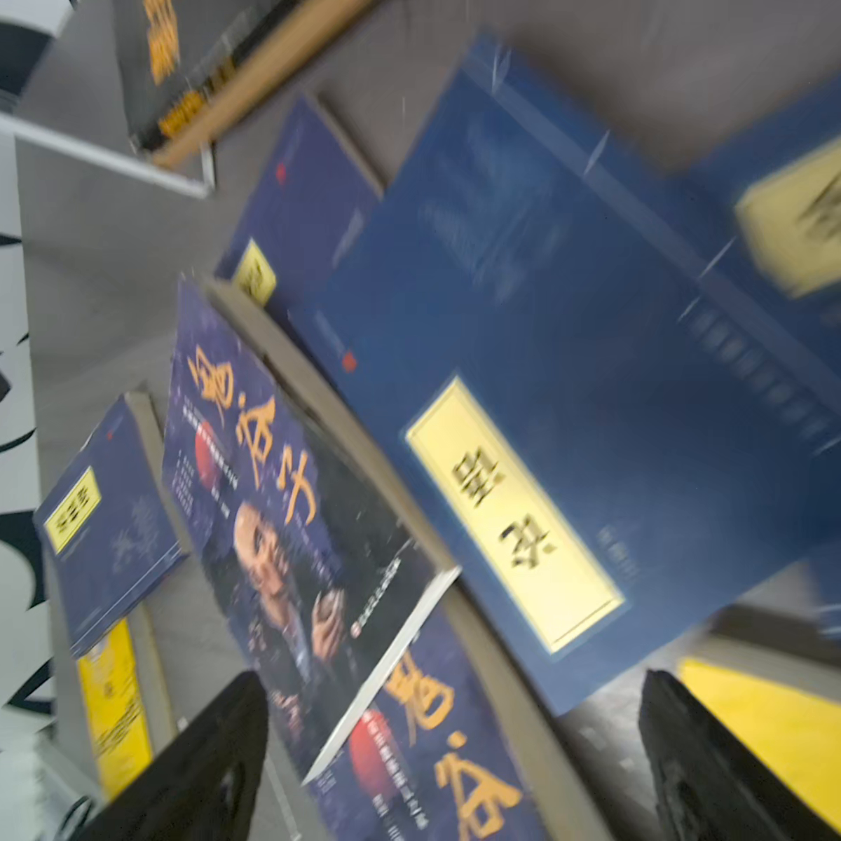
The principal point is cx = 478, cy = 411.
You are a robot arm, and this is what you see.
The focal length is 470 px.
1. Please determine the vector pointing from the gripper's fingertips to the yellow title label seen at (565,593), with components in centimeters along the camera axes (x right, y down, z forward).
(3.8, 0.2, 6.1)
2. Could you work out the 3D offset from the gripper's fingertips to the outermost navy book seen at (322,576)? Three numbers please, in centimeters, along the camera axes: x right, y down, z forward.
(-6.0, 1.5, 12.5)
